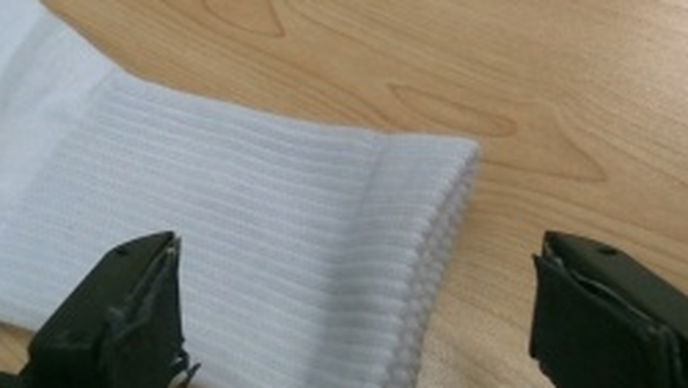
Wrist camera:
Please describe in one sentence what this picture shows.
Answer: A white ribbed fabric item, which appears to be a sock, lies on a wood-grain surface between the two dark jaws of a gripper.
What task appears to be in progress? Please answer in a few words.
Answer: Possibly grasping a white fabric item.
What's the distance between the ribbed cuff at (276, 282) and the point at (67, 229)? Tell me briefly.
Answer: Approximately 2.1 inches.
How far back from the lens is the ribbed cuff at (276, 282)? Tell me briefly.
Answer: Estimated at 5.3 inches.
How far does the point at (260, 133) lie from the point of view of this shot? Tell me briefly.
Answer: About 6.0 inches from the camera.
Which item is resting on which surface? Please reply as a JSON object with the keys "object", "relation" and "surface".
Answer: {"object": "white ribbed fabric item", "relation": "on", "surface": "wood-grain tabletop"}
